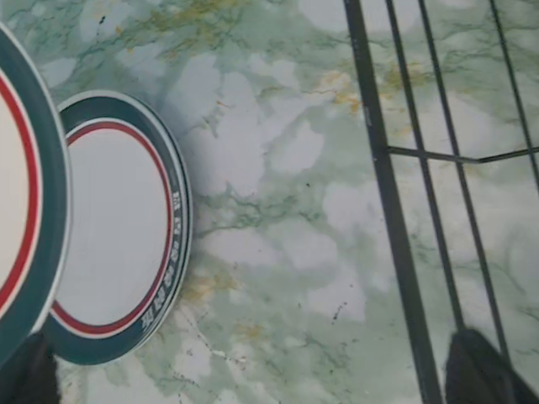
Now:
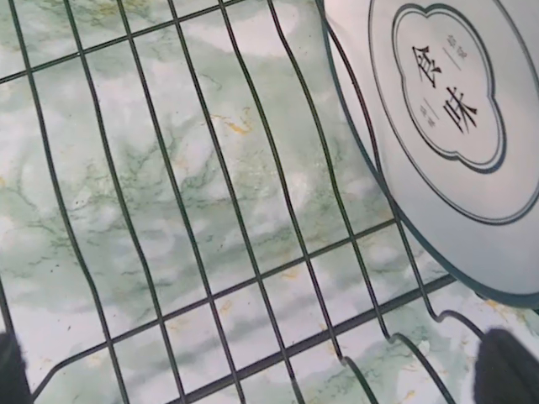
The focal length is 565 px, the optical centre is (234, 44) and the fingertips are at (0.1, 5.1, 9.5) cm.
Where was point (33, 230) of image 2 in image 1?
[521, 316]
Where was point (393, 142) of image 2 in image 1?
out of view
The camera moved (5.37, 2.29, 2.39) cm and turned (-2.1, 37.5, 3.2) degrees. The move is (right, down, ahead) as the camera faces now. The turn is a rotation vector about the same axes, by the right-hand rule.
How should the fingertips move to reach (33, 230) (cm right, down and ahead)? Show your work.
In image 1: (521, 316)
Lens distortion: small
Without the rotation = (521, 316) rotated by (2.1, -37.5, -3.2) degrees = (140, 261)
Disparity in x = 140 - 33 = 107 px
Pixels from centre = 140 - 234 = -94 px
Depth = (focal length * move right - pixels from centre * move ahead) / disparity = (565 * 5.37 - (-94) * 2.39) / 107 = (3034.05 - (-224.66)) / 107 = 3258.71 / 107 = 30.5 cm
Right of the camera ≈ -10.9 cm
Down from the camera ≈ 9.5 cm
From the fingertips = (right, down, depth) - fingertips = (-10.9, 9.5, 30.5) - (0.1, 5.1, 9.5) = (-11.0, 4.4, 21.0) cm
Would the fingertips close on that exact spot? no
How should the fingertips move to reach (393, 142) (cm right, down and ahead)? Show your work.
In image 1: out of view, so can't triangulate
Depth ≈ 27.7 cm
Right of the camera ≈ 7.8 cm
Down from the camera ≈ 4.5 cm
From the fingertips = (right, down, depth) - fingertips = (7.8, 4.5, 27.7) - (0.1, 5.1, 9.5) = (7.7, -0.6, 18.2) cm
Would the fingertips close on that exact spot? no
